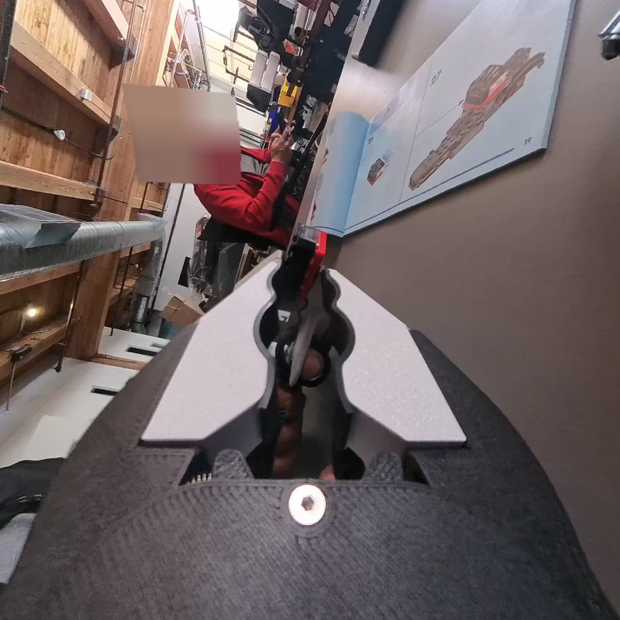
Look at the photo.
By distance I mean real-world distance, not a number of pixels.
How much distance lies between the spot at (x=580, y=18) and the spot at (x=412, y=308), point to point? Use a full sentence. The estimated distance from the spot at (x=412, y=308) to the spot at (x=580, y=18) is 140 millimeters.
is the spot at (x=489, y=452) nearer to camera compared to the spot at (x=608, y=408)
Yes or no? Yes.
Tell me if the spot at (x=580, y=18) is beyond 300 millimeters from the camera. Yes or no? No.
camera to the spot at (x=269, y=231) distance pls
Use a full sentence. The range from the camera to the spot at (x=269, y=231) is 1286 millimeters.
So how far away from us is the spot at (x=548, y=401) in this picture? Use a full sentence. The range from the camera to the spot at (x=548, y=401) is 100 millimeters.
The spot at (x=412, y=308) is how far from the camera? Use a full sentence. Relative to the camera, the spot at (x=412, y=308) sits at a depth of 176 millimeters.
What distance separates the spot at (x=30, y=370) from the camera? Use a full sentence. The distance between the lens and the spot at (x=30, y=370) is 4598 millimeters.
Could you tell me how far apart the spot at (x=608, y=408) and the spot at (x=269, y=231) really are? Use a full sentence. The spot at (x=269, y=231) lies at a distance from the spot at (x=608, y=408) of about 1282 millimeters.
